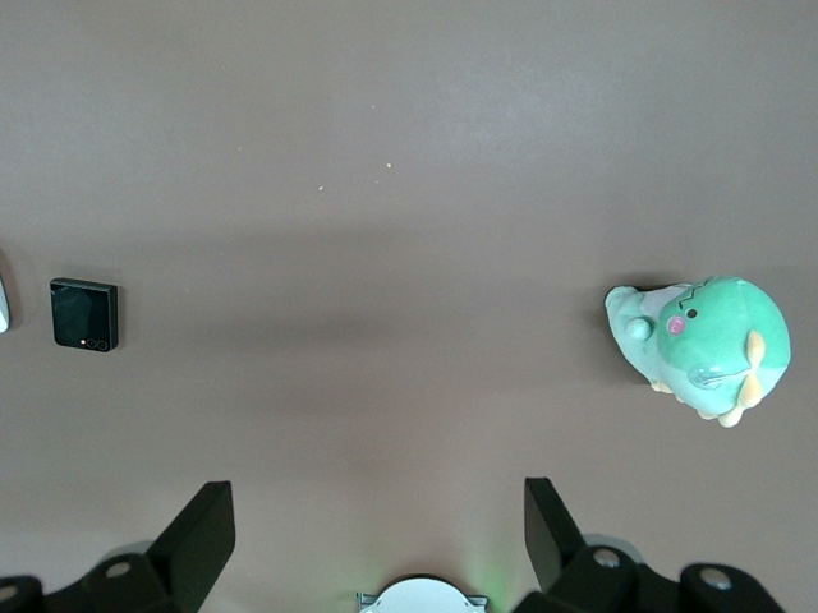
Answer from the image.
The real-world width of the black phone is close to 3.0 in.
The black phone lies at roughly 23.0 in from the camera.
